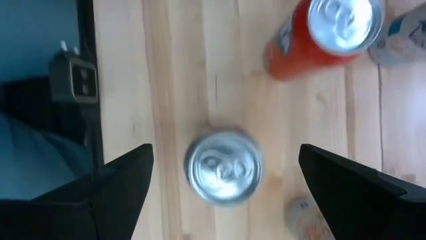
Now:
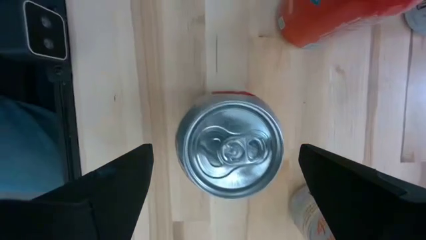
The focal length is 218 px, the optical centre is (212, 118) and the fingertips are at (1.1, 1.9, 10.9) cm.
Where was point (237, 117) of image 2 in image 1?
[228, 145]
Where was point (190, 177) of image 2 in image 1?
[195, 191]
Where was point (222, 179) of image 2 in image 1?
[219, 191]
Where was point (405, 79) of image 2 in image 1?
[377, 104]
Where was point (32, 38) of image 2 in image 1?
[75, 87]
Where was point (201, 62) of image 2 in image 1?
[203, 97]
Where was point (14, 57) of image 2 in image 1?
[61, 101]
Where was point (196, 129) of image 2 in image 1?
[199, 154]
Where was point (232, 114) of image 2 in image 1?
[225, 143]
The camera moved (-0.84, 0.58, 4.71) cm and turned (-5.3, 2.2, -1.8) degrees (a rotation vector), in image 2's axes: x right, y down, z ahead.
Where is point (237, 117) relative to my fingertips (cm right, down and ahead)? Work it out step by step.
In image 1: (228, 145)
Lens distortion: small
Without the rotation = (228, 145) rotated by (5.3, -2.2, 1.8) degrees = (219, 125)
Parallax in x = 219 − 237 = -18 px
Pixels from centre = 219 − 212 = 7 px
Depth = (focal length × move right − pixels from centre × move ahead) ÷ parallax = (218 × (-0.84) − 7 × 4.71) ÷ (-18) = (-183.12 − 32.97) ÷ (-18) = -216.09 ÷ (-18) = 12.0 cm
Right of the camera = (x − centre x) × depth ÷ focal length = (237 − 212) × 12.0 ÷ 218 = 1.4 cm
Down from the camera = (y − centre y) × depth ÷ focal length = (117 − 118) × 12.0 ÷ 218 = -0.1 cm
From the fingertips = (right, down, depth) − fingertips = (1.4, -0.1, 12.0) − (1.1, 1.9, 10.9) = (0.3, -2.0, 1.1) cm
Is that point where the fingertips would close? no
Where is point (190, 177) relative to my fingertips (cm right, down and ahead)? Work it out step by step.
In image 1: (195, 191)
Lens distortion: small
Without the rotation = (195, 191) rotated by (5.3, -2.2, 1.8) degrees = (185, 169)
Parallax in y = 169 − 177 = -8 px, too small to triangulate
Depth by eye ≈ 11.9 cm
Right of the camera = (x − centre x) × depth ÷ focal length = (190 − 212) × 11.9 ÷ 218 = -1.2 cm
Down from the camera = (y − centre y) × depth ÷ focal length = (177 − 118) × 11.9 ÷ 218 = 3.2 cm
From the fingertips = (right, down, depth) − fingertips = (-1.2, 3.2, 11.9) − (1.1, 1.9, 10.9) = (-2.3, 1.3, 1.0) cm
Is that point where the fingertips would close? maybe
